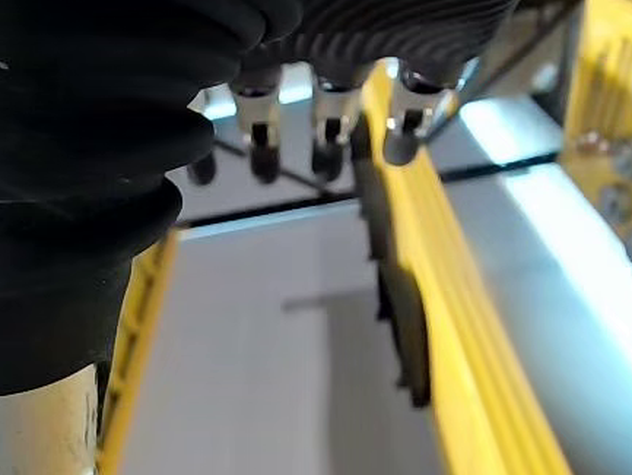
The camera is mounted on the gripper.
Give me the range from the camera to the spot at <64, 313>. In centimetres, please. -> Around 5.8cm.
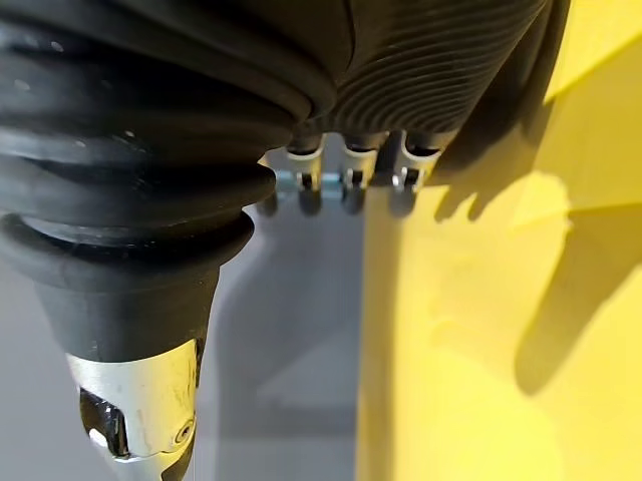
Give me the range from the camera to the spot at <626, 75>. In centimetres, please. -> Around 8.5cm.
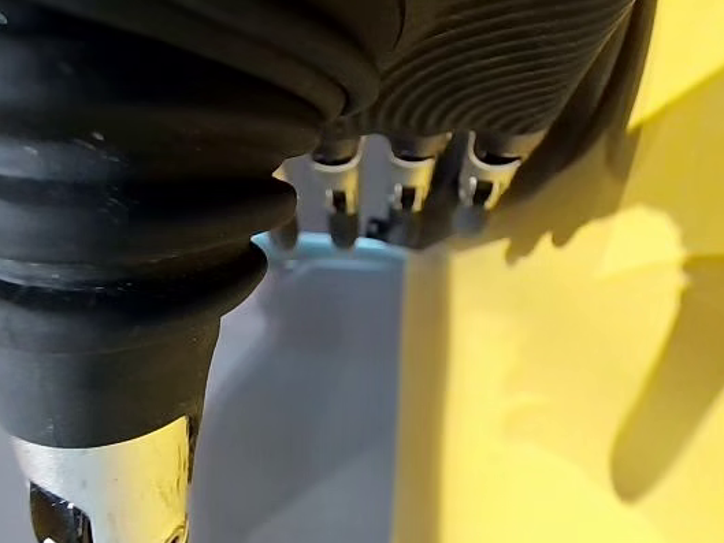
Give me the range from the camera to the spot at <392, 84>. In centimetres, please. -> Around 8.6cm.
